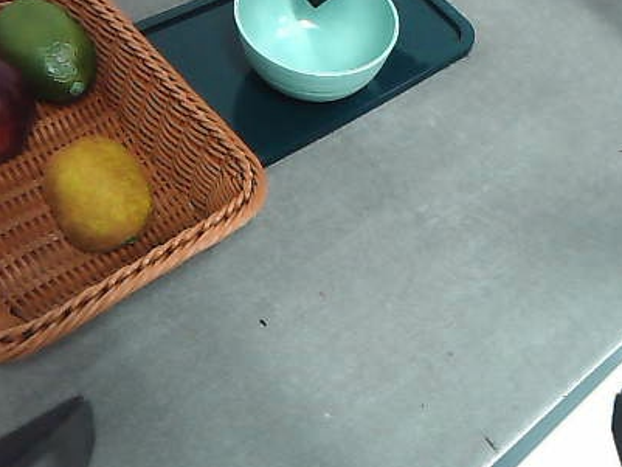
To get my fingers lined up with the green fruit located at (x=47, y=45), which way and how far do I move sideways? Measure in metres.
Left by 0.201 metres
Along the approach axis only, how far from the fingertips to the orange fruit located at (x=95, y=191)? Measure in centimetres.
29.1 centimetres
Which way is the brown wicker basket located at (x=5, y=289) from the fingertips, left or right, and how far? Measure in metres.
Left by 0.211 metres
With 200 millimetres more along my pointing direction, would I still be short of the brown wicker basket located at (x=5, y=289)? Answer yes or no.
Yes
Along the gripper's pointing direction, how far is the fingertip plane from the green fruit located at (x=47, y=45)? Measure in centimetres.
36.8 centimetres
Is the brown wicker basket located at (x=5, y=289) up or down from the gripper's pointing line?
Down
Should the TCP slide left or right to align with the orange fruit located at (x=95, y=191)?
Left
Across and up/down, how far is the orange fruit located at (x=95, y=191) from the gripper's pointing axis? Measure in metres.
Left by 0.153 metres and down by 0.045 metres
